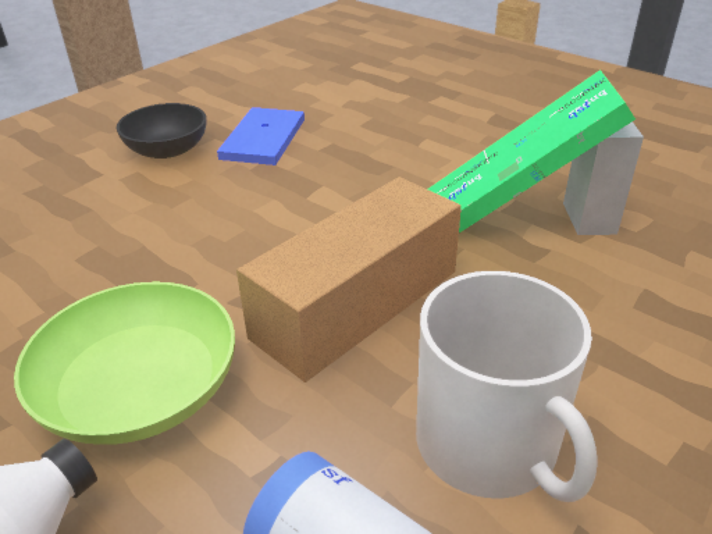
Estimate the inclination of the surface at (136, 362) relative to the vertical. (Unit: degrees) 90
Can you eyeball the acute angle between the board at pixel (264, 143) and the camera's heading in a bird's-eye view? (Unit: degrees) 13
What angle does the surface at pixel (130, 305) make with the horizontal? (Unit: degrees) 58
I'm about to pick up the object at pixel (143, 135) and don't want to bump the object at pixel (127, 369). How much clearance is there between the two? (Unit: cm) 22.5
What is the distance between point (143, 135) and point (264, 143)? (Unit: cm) 13.7
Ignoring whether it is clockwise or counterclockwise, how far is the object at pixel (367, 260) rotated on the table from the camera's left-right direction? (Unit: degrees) 46
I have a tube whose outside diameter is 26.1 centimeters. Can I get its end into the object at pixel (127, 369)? no
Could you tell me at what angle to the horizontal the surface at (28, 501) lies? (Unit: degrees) 51
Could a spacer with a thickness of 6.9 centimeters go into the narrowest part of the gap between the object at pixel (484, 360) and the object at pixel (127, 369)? yes
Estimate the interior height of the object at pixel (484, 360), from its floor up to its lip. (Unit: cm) 9.1
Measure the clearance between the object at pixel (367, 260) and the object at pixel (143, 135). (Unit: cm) 24.8
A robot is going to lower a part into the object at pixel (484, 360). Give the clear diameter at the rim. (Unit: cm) 8.2
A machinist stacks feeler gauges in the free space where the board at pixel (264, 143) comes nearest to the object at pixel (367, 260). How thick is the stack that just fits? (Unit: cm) 18.1
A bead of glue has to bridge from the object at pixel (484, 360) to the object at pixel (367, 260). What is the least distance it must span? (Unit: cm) 7.0
